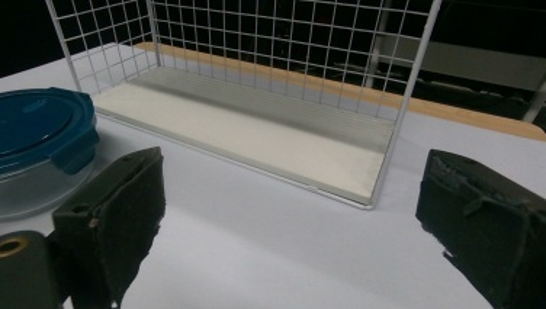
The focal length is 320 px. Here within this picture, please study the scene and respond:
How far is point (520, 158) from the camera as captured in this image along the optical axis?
0.389 meters

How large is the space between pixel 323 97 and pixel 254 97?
10.2cm

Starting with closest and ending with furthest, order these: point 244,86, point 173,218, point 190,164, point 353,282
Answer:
point 353,282 → point 173,218 → point 190,164 → point 244,86

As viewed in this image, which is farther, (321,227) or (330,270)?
(321,227)

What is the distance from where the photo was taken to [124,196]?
0.228 feet

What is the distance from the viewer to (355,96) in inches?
19.02

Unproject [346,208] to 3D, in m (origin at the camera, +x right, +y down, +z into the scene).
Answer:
(0.070, 0.051, 0.305)

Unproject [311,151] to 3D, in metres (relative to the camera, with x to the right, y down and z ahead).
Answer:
(0.042, -0.003, 0.353)

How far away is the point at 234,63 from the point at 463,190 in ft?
1.787

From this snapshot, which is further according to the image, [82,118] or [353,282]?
[82,118]

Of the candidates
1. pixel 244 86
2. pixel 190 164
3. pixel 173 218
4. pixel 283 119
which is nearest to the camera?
pixel 173 218

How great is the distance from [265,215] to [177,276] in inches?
3.64

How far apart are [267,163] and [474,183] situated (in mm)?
262

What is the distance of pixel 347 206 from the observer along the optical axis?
0.306 meters

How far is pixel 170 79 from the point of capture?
19.37 inches

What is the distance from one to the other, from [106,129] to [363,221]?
32.5 centimetres

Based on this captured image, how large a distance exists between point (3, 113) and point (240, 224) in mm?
256

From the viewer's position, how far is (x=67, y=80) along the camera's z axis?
50.4cm

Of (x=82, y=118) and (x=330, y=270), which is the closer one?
(x=330, y=270)

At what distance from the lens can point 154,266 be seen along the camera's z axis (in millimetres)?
242

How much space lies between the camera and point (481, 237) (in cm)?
7.5

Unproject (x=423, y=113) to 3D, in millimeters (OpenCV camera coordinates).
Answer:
(232, -63, 496)

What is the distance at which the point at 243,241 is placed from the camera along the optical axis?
10.49 inches
